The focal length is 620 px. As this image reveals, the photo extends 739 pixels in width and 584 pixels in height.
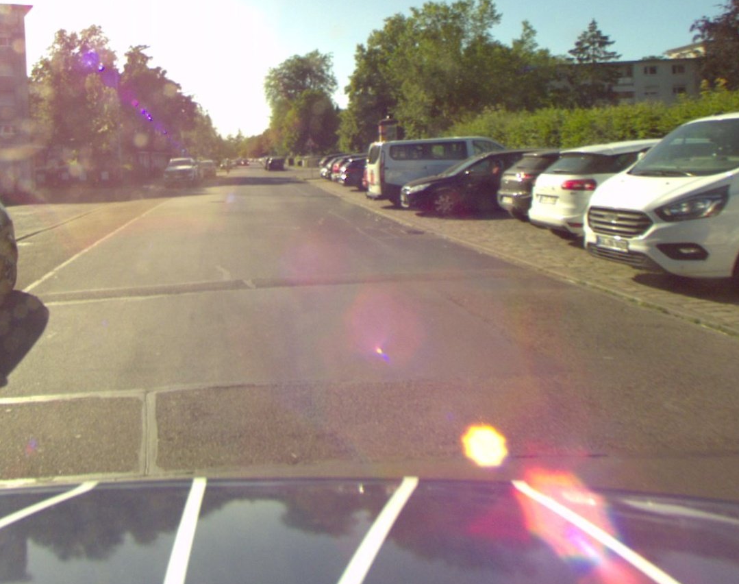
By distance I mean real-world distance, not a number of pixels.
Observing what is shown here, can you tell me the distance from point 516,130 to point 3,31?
45.5 metres

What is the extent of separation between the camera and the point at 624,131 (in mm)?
20271

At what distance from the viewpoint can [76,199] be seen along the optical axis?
26.1 meters

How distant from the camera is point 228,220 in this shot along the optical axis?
52.2 feet

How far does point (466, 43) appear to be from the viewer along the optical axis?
35.1 meters

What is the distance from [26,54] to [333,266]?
5286 cm

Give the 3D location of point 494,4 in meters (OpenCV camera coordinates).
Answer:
(6.88, -16.16, 35.98)

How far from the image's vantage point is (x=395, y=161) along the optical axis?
18498 mm

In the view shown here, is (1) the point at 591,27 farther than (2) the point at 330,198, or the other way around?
(1) the point at 591,27

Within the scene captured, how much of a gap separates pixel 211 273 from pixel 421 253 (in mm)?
3910

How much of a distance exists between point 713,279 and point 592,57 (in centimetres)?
8379

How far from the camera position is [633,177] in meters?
8.98

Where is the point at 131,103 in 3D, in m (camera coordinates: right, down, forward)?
(-20.37, -15.79, 49.36)

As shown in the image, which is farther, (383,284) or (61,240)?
(61,240)

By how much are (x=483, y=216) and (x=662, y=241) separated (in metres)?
8.91

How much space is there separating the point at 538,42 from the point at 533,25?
1.02m

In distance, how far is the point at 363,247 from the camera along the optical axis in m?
11.8

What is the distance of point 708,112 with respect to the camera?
17169 millimetres

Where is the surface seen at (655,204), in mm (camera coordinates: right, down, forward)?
(2980, -1026, 7857)

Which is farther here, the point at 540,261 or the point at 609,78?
the point at 609,78

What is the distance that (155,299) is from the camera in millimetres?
7426

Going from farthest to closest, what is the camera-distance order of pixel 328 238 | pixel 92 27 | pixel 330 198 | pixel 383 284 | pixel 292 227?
pixel 92 27 → pixel 330 198 → pixel 292 227 → pixel 328 238 → pixel 383 284

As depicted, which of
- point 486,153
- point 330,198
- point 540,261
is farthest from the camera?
point 330,198
